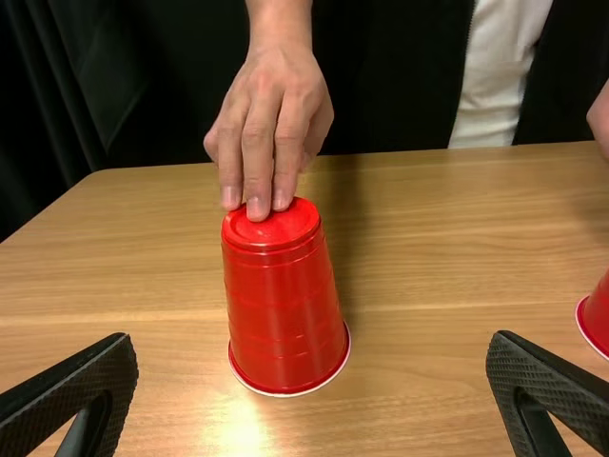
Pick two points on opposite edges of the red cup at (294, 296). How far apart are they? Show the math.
Actual span ≈ 7.1 cm
Opposite edges: (227, 306), (335, 290)
Apparent span = √((335 − 227)² + (306 − 290)²) = 109 px
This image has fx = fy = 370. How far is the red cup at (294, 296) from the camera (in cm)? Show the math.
Distance = focal length × actual span ÷ apparent span = 370 × 7.1 ÷ 109 = 24.1 cm
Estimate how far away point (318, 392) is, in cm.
25.2
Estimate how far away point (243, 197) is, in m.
0.240
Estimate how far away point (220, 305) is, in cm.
33.2
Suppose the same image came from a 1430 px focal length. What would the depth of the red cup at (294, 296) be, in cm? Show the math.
Distance = focal length × actual span ÷ apparent span = 1430 × 7.1 ÷ 109 = 93.1 cm
